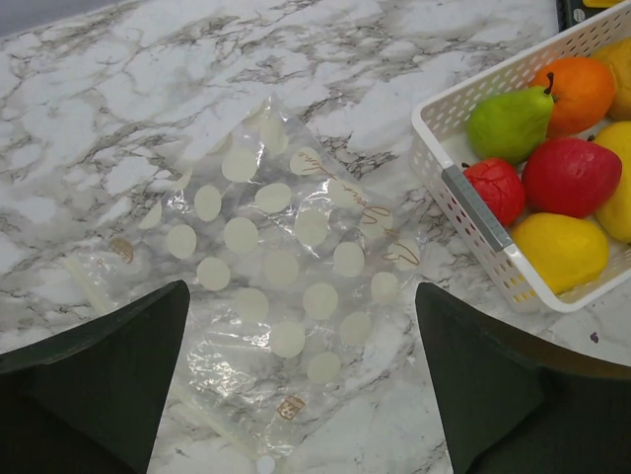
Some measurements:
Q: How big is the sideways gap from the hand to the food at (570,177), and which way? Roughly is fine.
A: Right 22 cm
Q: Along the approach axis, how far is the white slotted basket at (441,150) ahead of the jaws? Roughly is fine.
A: 19 cm
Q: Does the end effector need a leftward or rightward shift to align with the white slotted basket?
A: Right
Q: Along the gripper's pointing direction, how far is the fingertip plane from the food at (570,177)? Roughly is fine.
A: 17 cm
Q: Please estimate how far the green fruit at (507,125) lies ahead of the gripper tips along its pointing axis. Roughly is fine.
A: 23 cm
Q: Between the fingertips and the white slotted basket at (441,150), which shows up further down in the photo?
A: The fingertips
